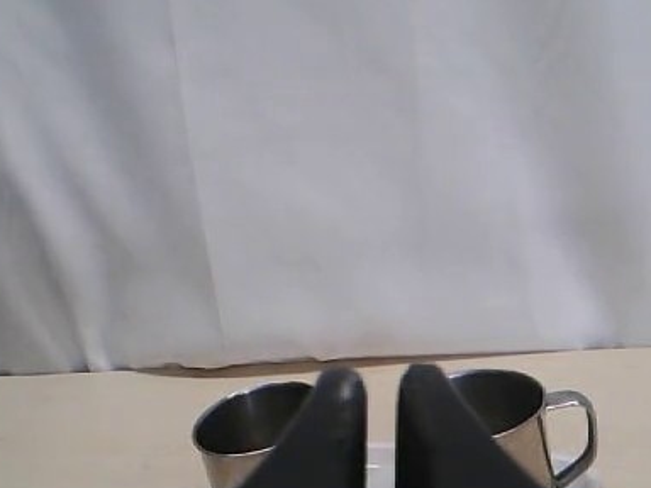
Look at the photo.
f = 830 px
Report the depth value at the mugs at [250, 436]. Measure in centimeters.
54.9 centimetres.
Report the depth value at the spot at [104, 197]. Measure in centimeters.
77.5 centimetres.
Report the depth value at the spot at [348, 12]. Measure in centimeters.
64.4 centimetres.
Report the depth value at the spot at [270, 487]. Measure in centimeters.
8.2 centimetres.
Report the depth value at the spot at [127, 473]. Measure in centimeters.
65.0 centimetres.
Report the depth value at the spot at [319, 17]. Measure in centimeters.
65.2 centimetres.
